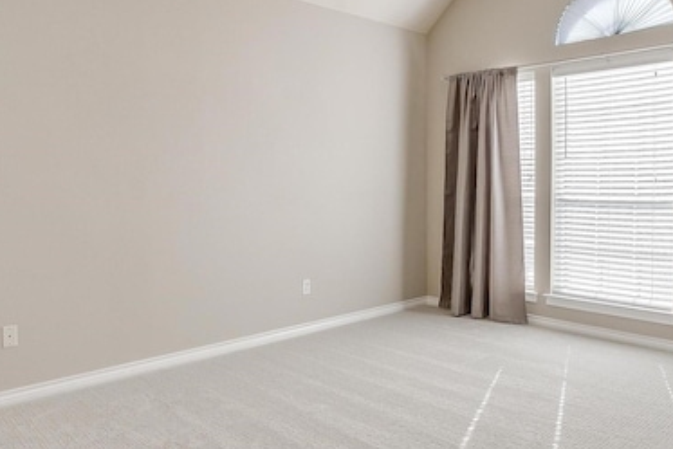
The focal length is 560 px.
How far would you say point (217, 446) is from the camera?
262cm

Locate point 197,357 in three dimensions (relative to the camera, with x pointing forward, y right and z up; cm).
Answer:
(392, -95, -91)

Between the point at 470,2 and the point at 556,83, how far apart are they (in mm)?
1148

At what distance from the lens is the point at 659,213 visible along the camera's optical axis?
398cm

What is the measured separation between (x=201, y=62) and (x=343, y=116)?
1.37 metres

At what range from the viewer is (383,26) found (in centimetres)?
500

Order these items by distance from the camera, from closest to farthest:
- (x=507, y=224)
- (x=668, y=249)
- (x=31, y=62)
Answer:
1. (x=31, y=62)
2. (x=668, y=249)
3. (x=507, y=224)

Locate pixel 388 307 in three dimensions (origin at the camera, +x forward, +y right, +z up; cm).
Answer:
(522, 49, -76)

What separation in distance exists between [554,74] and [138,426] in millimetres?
3910

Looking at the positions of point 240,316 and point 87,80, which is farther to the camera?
point 240,316

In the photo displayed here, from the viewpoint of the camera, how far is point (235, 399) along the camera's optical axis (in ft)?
10.4

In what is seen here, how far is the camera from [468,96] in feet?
16.3

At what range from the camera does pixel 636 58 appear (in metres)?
4.01

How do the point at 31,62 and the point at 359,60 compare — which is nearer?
the point at 31,62

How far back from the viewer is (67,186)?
10.8 ft

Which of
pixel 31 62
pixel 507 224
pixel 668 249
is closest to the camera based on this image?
pixel 31 62

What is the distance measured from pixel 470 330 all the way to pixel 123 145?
9.67 ft

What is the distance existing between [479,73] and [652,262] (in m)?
2.09

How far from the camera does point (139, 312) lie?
365 centimetres

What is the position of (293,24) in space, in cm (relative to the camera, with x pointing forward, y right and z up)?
(433, -34, 158)

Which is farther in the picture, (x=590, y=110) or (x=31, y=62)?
(x=590, y=110)

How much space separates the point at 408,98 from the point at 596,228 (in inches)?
80.8

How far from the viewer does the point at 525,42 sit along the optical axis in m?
4.60
